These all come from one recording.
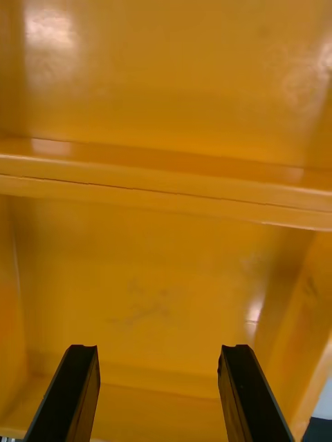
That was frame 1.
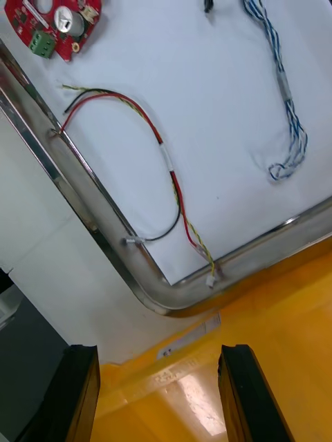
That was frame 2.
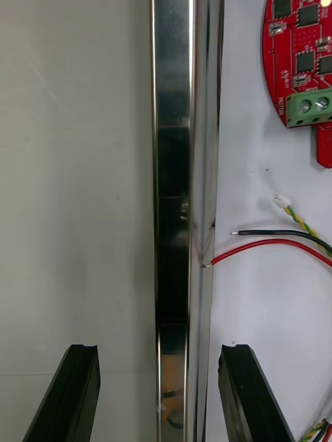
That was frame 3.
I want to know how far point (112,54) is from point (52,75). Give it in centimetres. 2.3
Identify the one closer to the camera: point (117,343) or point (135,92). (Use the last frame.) point (135,92)
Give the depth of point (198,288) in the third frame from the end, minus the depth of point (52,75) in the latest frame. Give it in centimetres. 19.7
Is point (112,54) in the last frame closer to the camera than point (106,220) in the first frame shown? Yes
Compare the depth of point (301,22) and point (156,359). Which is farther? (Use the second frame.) point (156,359)
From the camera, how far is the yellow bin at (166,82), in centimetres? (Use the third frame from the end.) 22.4
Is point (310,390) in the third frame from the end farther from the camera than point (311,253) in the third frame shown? Yes
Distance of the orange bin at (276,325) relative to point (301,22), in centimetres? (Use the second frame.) 20.7
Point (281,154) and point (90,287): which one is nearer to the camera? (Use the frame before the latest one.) point (281,154)
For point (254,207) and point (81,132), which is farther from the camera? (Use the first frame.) point (81,132)
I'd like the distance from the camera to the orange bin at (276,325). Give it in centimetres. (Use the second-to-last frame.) 18.0
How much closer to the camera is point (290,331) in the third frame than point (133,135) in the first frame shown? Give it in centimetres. 12.1
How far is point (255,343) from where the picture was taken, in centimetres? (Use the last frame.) 12.2
